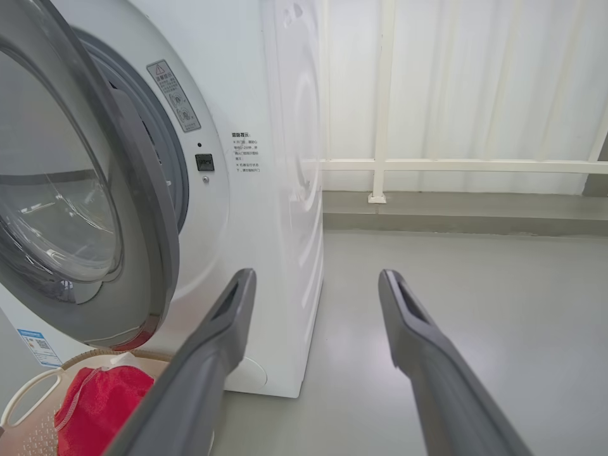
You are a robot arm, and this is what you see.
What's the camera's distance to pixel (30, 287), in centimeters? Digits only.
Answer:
47.4
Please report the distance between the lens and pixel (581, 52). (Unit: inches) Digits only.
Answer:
43.4
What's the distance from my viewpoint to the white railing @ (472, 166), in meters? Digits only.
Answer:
1.254
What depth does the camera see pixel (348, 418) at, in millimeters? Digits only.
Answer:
551
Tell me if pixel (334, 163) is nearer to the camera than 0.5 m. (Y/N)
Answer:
N.
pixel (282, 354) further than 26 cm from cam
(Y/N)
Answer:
Y.
